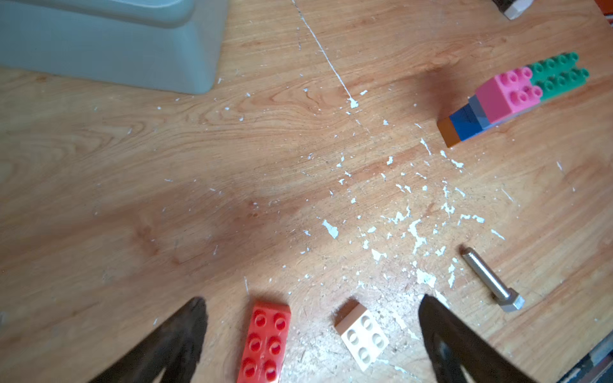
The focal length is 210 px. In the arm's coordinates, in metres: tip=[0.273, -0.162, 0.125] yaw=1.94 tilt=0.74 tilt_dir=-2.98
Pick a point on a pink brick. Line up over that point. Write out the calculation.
Pink brick: pixel (507, 94)
Going straight down, the gripper lands at: (288, 274)
Error right in the picture ≈ 0.167 m
Error up in the picture ≈ 0.134 m
Picture right, in the arm's axes = (cos(yaw), sin(yaw)) = (cos(1.94), sin(1.94)) = (-0.361, 0.933)
Picture up, in the arm's axes = (-sin(yaw), cos(yaw)) = (-0.933, -0.361)
Move = error right × picture right + error up × picture up = 0.167 × (-0.361, 0.933) + 0.134 × (-0.933, -0.361) = (-0.185, 0.107) m
Goal = tip + move = (0.273, -0.162) + (-0.185, 0.107) = (0.088, -0.055) m
Distance to move = √((-0.185)² + 0.107²) = 0.214 m
Lined up already (within 0.02 m)? 0.214 ≥ 0.02, so no
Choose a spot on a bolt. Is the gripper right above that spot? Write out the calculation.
Bolt: pixel (509, 299)
Going straight down, the gripper lands at: (288, 274)
Error right in the picture ≈ 0.224 m
Error up in the picture ≈ -0.026 m
Picture right, in the arm's axes = (cos(yaw), sin(yaw)) = (cos(1.94), sin(1.94)) = (-0.361, 0.933)
Picture up, in the arm's axes = (-sin(yaw), cos(yaw)) = (-0.933, -0.361)
Move = error right × picture right + error up × picture up = 0.224 × (-0.361, 0.933) + (-0.026) × (-0.933, -0.361) = (-0.057, 0.218) m
Goal = tip + move = (0.273, -0.162) + (-0.057, 0.218) = (0.216, 0.056) m
Distance to move = √((-0.057)² + 0.218²) = 0.225 m
Lined up (within 0.02 m)? 0.225 ≥ 0.02, so no
